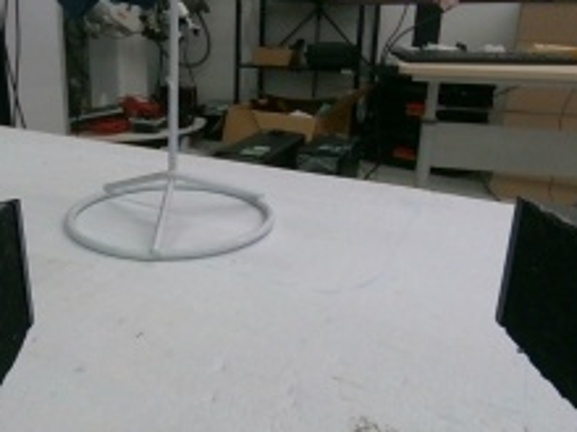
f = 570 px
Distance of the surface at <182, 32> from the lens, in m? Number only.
2.974
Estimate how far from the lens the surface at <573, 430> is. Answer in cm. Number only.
20.9
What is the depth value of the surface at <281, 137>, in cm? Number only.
193.2
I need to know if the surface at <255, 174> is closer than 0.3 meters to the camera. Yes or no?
No
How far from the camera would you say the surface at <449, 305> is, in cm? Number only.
28.7
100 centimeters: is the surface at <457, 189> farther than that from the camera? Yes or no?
Yes
